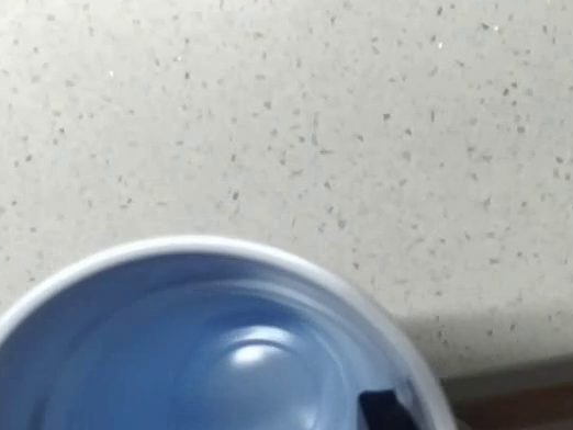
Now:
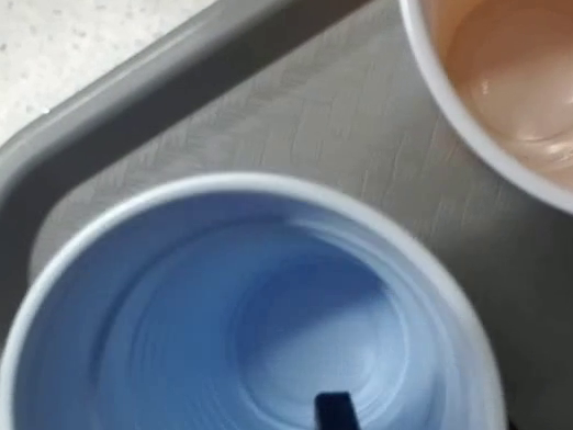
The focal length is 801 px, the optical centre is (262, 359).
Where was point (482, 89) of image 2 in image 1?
out of view
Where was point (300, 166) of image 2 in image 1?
out of view
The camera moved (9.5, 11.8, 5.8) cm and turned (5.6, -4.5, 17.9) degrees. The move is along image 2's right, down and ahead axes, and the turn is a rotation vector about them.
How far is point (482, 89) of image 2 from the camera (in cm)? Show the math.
In image 1: out of view, so can't triangulate
Estimated depth ≈ 24.1 cm
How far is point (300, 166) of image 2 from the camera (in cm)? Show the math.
In image 1: out of view, so can't triangulate
Estimated depth ≈ 25.0 cm
